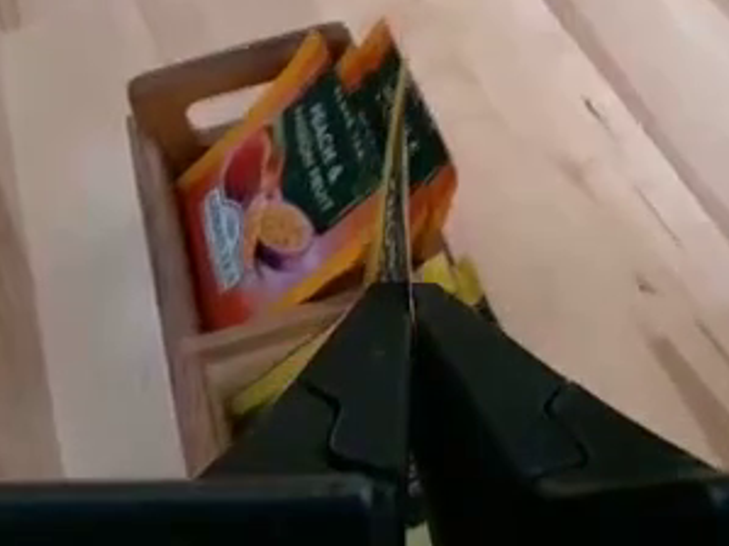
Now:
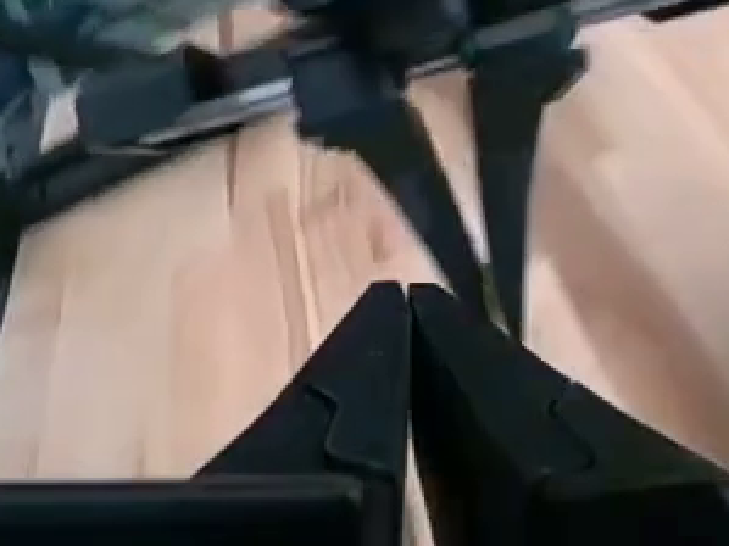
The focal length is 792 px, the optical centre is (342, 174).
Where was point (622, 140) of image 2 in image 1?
[37, 11]
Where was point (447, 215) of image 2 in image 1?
moved
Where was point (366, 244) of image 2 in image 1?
out of view
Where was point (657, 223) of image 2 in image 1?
[35, 119]
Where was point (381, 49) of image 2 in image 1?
moved
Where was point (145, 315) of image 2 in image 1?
out of view
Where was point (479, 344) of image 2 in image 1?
on the gripper
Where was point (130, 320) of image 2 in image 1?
out of view
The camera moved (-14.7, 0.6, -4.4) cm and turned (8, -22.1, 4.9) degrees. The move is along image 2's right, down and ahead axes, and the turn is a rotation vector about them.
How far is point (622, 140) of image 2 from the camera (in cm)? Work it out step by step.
Match in image 1: (37, 11)
Lens distortion: small
With the camera's turn undone = (37, 11) rotated by (-8, 22.1, -4.9) degrees = (352, 144)
Disparity in x = 352 - 622 = -270 px
Pixels from centre = 352 - 342 = 10 px
Depth = (focal length * move right - pixels from centre * move ahead) / disparity = (792 * (-14.7) - 10 * (-4.4)) / (-270) = (-11642.4 - (-44)) / (-270) = -11598.4 / (-270) = 43.0 cm
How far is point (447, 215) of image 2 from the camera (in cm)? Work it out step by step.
Match in image 1: it moved, so can't triangulate
Depth ≈ 19.5 cm
